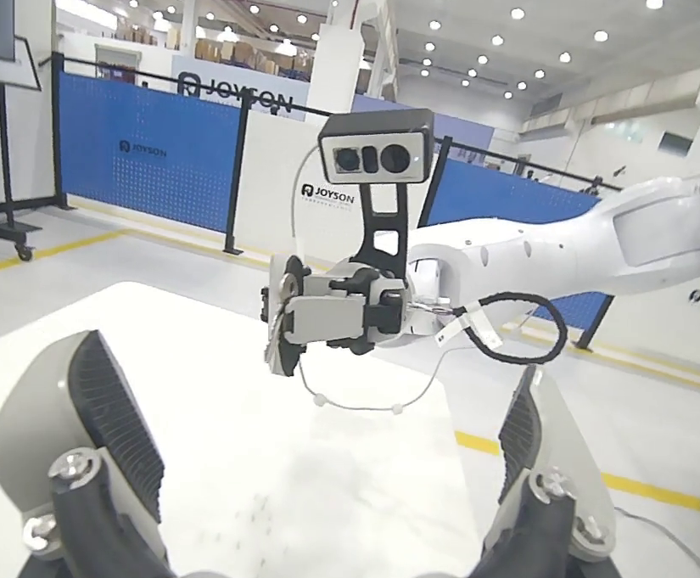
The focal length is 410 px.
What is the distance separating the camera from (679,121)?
4.770 meters

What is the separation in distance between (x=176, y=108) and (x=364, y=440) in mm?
3240

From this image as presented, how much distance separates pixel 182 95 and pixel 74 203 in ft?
4.480

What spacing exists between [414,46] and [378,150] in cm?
710.5

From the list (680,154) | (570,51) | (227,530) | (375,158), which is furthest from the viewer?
(570,51)

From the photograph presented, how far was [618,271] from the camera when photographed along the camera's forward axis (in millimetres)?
430

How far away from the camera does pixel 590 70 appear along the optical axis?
19.581 feet

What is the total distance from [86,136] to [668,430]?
4458 mm

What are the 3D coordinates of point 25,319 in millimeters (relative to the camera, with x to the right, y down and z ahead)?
(-1444, 124, 1687)

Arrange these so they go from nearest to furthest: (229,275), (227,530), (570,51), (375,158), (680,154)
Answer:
1. (375,158)
2. (227,530)
3. (229,275)
4. (680,154)
5. (570,51)

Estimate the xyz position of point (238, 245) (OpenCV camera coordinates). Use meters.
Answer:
(-0.907, -0.352, 3.343)

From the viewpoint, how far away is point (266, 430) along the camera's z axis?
0.438 meters

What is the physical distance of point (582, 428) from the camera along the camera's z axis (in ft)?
6.731

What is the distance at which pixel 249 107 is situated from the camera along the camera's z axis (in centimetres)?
299.2

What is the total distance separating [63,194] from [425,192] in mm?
2945

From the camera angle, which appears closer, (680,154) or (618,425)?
(618,425)

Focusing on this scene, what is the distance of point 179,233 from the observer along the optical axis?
133.26 inches

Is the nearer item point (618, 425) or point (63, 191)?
point (618, 425)

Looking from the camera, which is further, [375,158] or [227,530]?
[227,530]

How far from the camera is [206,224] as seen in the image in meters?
3.284

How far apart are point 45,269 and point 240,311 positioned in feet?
3.671

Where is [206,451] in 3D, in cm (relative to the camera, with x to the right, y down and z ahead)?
(-14.4, 16.2, 38.2)

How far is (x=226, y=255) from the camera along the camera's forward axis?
324.2 centimetres
